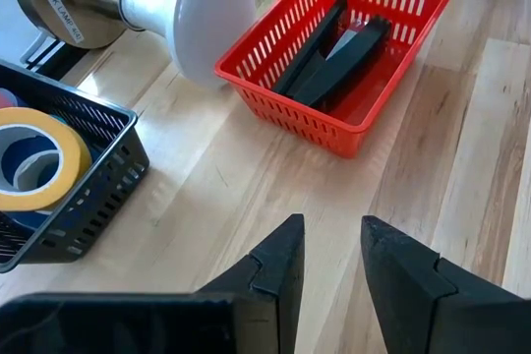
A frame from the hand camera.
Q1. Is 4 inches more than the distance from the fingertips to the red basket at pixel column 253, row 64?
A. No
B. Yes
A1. A.

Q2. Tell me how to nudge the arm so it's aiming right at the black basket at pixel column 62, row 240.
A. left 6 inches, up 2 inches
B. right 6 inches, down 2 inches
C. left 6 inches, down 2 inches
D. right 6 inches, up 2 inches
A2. C.

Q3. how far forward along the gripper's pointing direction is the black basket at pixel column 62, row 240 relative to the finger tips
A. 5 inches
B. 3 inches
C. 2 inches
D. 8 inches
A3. B.

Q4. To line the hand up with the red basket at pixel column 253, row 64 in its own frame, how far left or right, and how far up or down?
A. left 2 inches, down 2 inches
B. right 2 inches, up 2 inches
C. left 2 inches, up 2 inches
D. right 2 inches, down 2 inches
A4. C.

